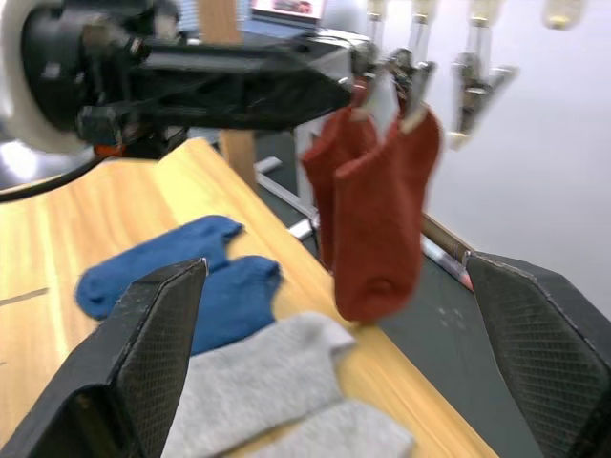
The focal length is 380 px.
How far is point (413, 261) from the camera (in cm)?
31.1
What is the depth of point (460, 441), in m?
0.26
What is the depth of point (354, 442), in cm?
26.1
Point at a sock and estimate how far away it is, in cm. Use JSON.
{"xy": [258, 384], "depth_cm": 29.1}
